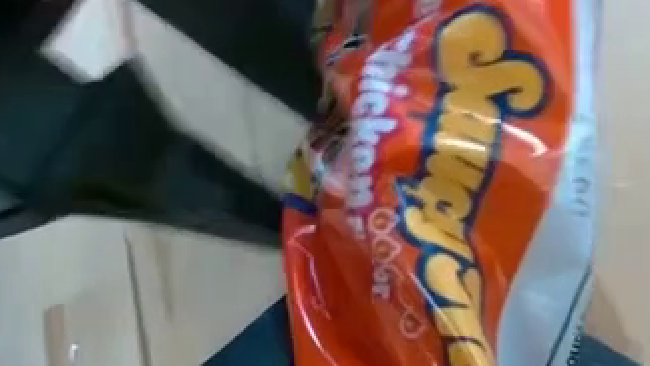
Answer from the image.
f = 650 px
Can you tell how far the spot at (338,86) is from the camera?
Close to 3.4in.

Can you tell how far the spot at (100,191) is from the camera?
Close to 4.4in.

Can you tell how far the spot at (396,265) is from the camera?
Close to 2.8in.

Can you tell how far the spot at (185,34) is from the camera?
Close to 6.4in.

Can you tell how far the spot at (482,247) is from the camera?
Close to 2.9in.

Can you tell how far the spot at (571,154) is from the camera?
Close to 2.9in.

